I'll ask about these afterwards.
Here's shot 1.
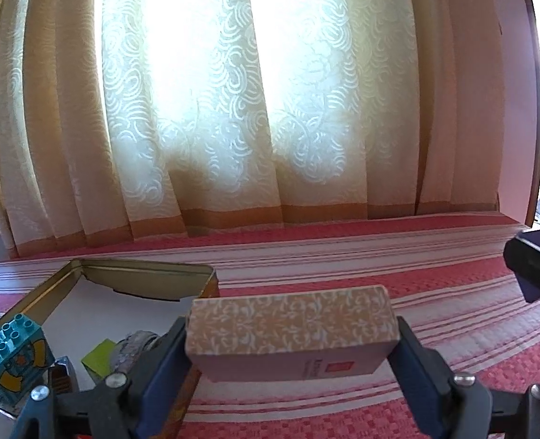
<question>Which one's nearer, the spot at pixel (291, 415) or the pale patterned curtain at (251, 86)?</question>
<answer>The spot at pixel (291, 415)</answer>
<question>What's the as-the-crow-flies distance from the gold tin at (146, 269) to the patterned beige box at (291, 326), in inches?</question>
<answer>Around 9.0 inches</answer>
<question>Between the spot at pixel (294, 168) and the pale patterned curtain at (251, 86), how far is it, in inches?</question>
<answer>Around 5.9 inches</answer>
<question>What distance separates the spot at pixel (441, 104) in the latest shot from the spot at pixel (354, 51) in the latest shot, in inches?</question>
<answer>Around 7.2 inches</answer>
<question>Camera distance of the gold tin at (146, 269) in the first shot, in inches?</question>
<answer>Around 11.0 inches</answer>
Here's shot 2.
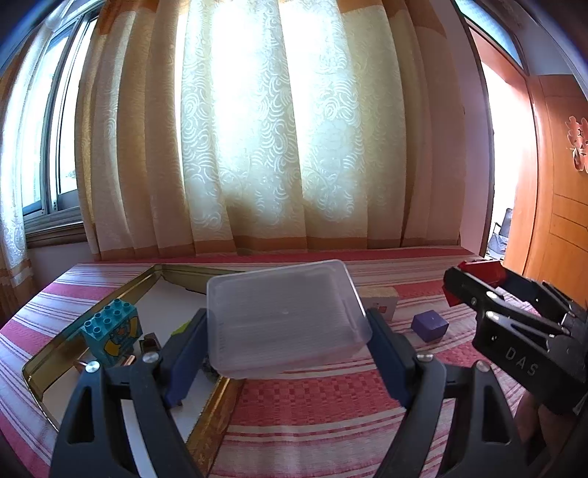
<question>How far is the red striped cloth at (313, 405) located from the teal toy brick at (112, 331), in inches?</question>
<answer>Around 7.7 inches</answer>
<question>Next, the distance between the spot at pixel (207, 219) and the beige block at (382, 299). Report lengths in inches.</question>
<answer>Around 14.5 inches</answer>
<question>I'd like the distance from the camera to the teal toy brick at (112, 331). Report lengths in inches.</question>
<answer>Around 6.0 inches</answer>
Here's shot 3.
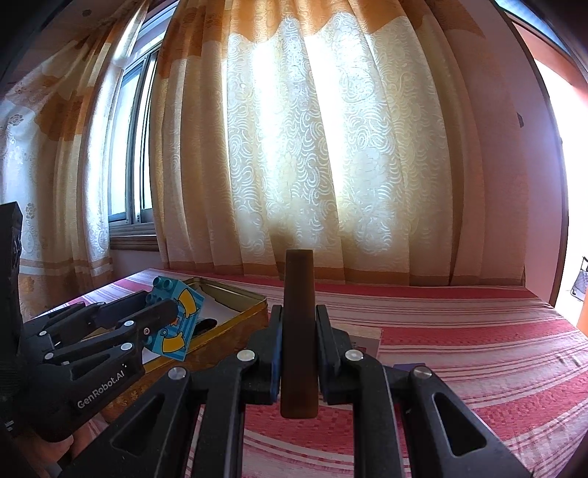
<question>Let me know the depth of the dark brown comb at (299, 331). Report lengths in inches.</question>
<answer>Around 4.0 inches</answer>
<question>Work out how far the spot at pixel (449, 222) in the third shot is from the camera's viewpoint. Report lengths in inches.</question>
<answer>Around 16.0 inches</answer>
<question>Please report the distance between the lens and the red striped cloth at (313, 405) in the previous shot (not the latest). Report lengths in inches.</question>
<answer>Around 6.4 inches</answer>
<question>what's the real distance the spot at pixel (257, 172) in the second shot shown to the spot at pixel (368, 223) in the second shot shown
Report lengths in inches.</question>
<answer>Around 11.4 inches</answer>
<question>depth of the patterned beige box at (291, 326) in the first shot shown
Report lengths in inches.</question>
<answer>Around 3.8 inches</answer>
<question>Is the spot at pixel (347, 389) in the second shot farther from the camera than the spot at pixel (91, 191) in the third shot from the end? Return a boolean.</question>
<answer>False</answer>
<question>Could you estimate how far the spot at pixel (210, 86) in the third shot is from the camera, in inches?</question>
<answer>Around 17.6 inches</answer>
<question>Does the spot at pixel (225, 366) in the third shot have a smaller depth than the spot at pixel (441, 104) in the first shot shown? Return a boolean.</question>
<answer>True</answer>
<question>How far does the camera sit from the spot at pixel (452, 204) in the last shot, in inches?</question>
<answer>Around 15.4 inches</answer>
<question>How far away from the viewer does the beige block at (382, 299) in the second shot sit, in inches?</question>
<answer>Around 10.3 inches</answer>
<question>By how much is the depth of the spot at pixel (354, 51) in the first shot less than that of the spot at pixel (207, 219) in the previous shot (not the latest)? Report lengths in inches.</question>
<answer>2.6 inches</answer>
